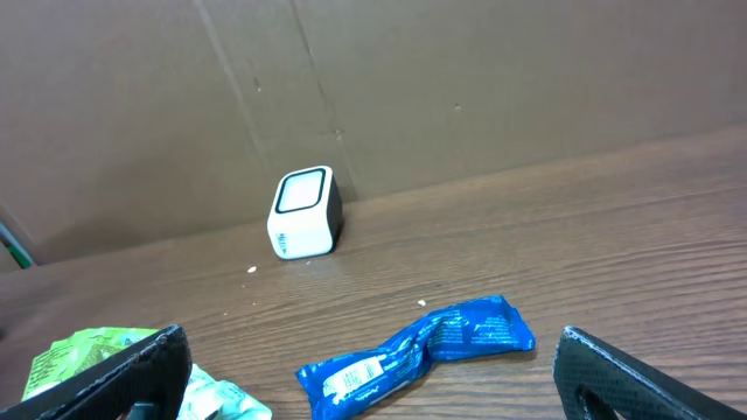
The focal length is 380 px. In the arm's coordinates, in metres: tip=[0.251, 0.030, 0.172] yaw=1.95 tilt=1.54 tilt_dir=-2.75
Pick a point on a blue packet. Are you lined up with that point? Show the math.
Blue packet: pixel (475, 328)
Spot straight below the gripper: below the picture
Error right in the picture ~ 0.040 m
Error up in the picture ~ 0.156 m
Picture right, in the arm's axes = (cos(yaw), sin(yaw)) = (cos(1.95), sin(1.95)) = (-0.370, 0.929)
Picture up, in the arm's axes = (-sin(yaw), cos(yaw)) = (-0.929, -0.370)
Move = error right * picture right + error up * picture up = 0.040 * (-0.370, 0.929) + 0.156 * (-0.929, -0.370) = (-0.160, -0.021) m
New position = tip + move = (0.251, 0.030) + (-0.160, -0.021) = (0.091, 0.009) m
Distance to move = sqrt((-0.160)**2 + (-0.021)**2) = 0.161 m
Lined up (within 0.02 m)? 0.161 >= 0.02, so no
